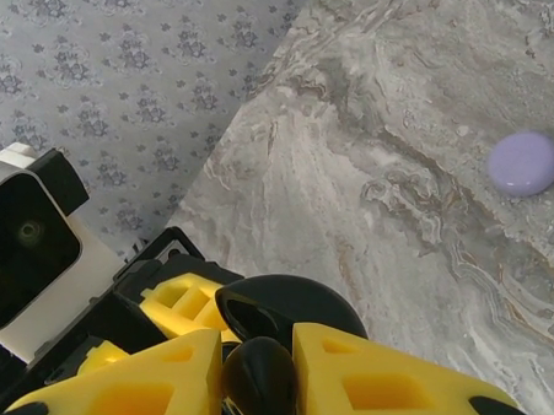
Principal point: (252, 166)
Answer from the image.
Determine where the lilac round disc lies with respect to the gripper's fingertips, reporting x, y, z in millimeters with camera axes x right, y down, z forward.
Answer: [197, -38, 253]
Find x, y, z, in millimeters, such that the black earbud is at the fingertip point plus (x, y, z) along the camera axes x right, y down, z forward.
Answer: [0, 0, -11]
